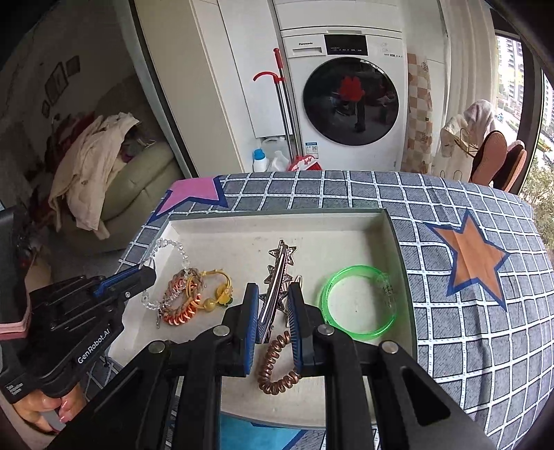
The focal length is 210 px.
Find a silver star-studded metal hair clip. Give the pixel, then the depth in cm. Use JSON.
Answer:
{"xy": [277, 277], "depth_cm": 13.7}

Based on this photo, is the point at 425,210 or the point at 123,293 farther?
the point at 425,210

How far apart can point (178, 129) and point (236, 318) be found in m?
1.027

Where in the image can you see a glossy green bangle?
[360,301]

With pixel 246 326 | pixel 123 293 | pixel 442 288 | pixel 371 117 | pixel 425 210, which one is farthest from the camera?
pixel 371 117

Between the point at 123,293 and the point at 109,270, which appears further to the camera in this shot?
the point at 109,270

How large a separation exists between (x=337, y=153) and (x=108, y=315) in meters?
1.213

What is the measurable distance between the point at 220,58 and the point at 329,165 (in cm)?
83.7

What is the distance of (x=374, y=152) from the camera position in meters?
1.029

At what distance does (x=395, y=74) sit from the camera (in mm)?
669

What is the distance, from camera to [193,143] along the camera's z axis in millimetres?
904

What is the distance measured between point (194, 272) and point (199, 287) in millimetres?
17

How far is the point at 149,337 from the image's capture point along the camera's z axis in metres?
0.197

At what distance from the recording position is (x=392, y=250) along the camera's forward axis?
0.621 feet

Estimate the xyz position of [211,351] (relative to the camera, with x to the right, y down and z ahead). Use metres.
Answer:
(-0.021, 0.040, 0.065)

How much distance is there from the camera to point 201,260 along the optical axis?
259 millimetres

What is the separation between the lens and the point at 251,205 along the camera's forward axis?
31.8cm

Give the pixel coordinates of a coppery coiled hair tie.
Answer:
[277,363]

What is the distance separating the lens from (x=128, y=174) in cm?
75.2

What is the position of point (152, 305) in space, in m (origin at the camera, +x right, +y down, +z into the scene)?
(-0.147, 0.085, 0.224)
